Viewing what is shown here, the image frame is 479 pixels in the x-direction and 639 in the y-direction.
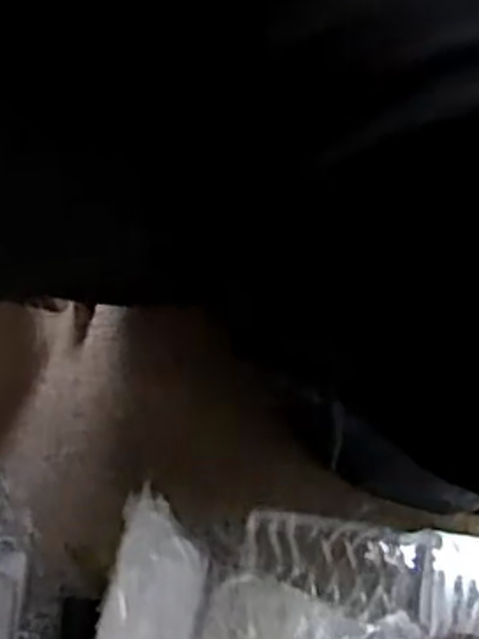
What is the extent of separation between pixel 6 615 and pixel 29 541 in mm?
46

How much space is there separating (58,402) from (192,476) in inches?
3.76

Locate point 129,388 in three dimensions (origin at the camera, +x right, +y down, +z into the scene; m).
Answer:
(-0.068, 0.043, 0.622)

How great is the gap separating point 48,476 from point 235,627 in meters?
0.163

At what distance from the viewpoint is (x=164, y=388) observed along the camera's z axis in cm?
62.0

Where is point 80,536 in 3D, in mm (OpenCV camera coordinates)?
(-97, 132, 606)

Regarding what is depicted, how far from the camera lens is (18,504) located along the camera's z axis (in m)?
0.608

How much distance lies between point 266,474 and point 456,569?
12.6cm

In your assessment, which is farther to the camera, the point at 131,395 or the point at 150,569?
the point at 131,395

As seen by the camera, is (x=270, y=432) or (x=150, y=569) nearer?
(x=150, y=569)

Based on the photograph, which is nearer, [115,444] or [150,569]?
[150,569]

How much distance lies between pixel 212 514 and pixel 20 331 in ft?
0.545

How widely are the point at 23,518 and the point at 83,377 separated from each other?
93mm

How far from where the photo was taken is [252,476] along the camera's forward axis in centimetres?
60.7

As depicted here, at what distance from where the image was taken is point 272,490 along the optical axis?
0.605 meters

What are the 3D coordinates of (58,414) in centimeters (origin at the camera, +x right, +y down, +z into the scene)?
(-11.2, 5.9, 62.1)

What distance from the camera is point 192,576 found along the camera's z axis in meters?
0.512

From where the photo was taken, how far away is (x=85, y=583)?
0.604 m

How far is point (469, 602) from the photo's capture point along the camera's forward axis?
542 millimetres

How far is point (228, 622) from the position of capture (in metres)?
0.515

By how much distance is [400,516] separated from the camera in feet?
2.015
